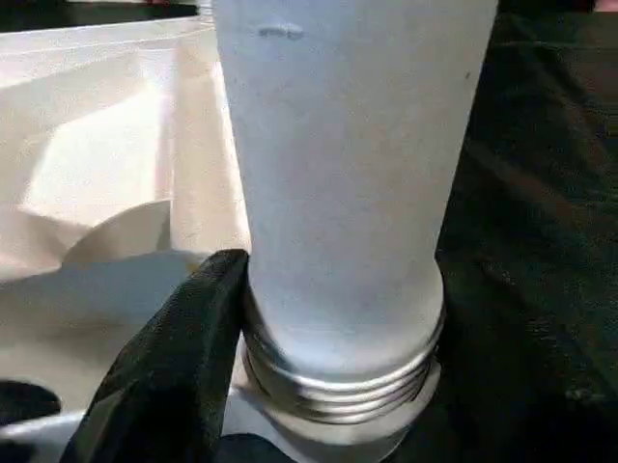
Say the depth of pixel column 472, row 174.
A. 242 mm
B. 90 mm
C. 397 mm
D. 148 mm

A.

Say the depth of pixel column 354, row 46.
A. 43 mm
B. 28 mm

A.

Say the depth of pixel column 356, row 28.
A. 78 mm
B. 42 mm

B.

Say the depth of pixel column 457, row 210.
A. 104 mm
B. 217 mm

B.

Say the depth of pixel column 531, row 59.
A. 195 mm
B. 384 mm

B.

Say the depth of pixel column 463, row 167.
A. 116 mm
B. 54 mm
C. 531 mm
D. 248 mm

D.

What's the z-distance of pixel column 520, row 271 from the camera?
A. 98 mm
B. 181 mm

B.

